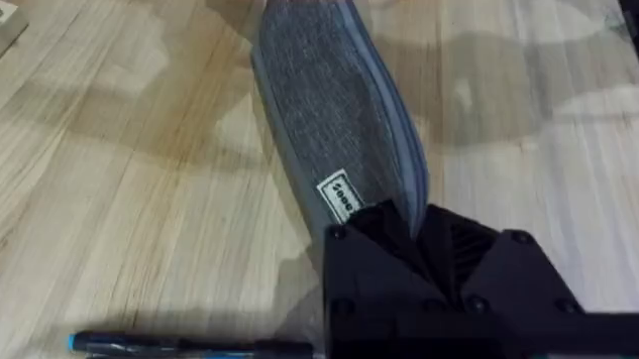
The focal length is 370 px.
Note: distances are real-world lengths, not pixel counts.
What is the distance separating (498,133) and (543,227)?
88 millimetres

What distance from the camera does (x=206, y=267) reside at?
0.743ft

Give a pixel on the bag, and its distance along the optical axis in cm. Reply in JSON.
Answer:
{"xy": [339, 129], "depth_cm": 21.8}

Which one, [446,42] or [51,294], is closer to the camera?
[51,294]

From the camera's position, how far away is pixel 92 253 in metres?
0.22

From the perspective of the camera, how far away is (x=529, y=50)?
1.269 feet

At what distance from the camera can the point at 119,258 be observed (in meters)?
0.22

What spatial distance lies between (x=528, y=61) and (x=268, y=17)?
0.28 meters

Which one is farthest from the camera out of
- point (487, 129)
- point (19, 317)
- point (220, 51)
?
point (487, 129)

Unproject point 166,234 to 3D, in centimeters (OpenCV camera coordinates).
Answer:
(-9.6, 3.5, 23.0)

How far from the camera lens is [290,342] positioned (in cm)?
21.4

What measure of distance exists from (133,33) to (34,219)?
158 mm

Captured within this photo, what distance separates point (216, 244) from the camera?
23.4 cm

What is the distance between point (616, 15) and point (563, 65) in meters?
0.14

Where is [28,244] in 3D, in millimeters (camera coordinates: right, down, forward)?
(-168, 38, 211)

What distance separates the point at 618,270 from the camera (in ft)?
0.96

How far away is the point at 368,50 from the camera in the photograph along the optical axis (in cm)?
20.7

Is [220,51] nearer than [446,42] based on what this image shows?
Yes

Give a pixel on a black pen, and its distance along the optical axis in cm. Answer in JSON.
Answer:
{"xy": [188, 345], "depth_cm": 20.0}
